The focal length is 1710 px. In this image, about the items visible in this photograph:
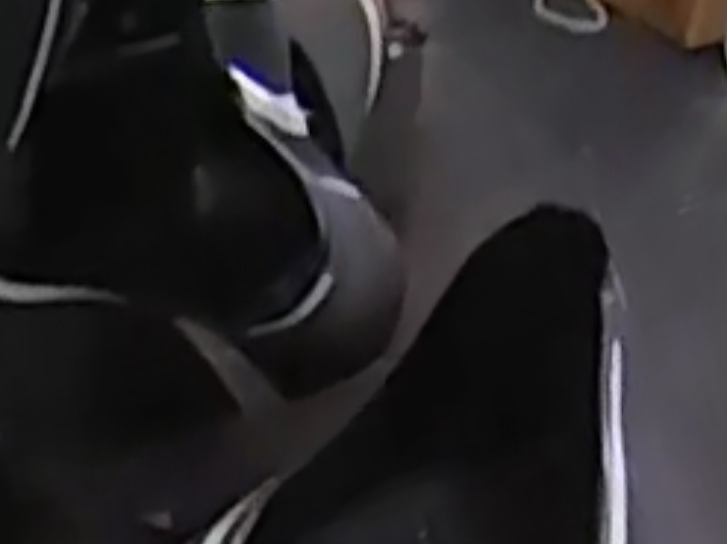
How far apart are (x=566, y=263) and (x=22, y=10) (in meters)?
0.187

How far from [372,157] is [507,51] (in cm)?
19.2

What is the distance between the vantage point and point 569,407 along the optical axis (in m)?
0.519

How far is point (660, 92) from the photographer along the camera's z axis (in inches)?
32.06

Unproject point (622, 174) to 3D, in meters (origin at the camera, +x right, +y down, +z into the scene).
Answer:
(0.114, -0.043, 0.748)

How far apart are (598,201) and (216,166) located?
206 millimetres

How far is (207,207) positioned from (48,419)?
86 millimetres

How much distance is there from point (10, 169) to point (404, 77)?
0.191 metres

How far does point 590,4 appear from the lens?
88.4cm

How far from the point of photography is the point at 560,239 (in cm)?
52.7

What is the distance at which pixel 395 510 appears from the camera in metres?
0.523

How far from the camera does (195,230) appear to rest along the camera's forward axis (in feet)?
1.930

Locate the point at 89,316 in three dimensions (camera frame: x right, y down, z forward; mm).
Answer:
(-84, 13, 540)

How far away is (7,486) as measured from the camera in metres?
0.510

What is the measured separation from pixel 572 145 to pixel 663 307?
4.00 inches

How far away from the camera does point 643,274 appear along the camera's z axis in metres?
0.690

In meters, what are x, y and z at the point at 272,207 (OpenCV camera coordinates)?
(-0.030, -0.022, 0.568)

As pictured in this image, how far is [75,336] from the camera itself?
0.544 metres
